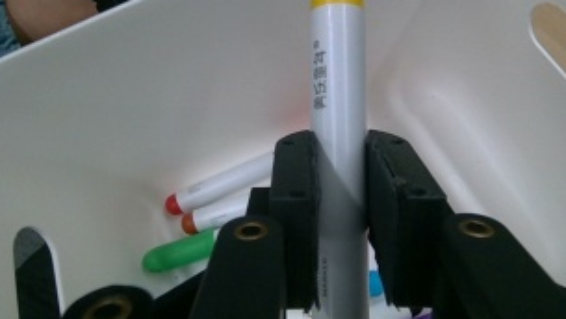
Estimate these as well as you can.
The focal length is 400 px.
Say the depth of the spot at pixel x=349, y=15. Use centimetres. That's 8.9 cm.
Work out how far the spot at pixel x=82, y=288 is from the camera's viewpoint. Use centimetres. The camera is 19.4 cm from the spot at pixel x=82, y=288.
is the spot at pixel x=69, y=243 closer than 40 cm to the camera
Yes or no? Yes
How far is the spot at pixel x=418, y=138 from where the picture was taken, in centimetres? The camera is 26.5 cm from the spot at pixel x=418, y=138.
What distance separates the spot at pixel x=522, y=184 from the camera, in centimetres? About 23.0 cm.
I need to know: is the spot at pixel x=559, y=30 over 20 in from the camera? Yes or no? No
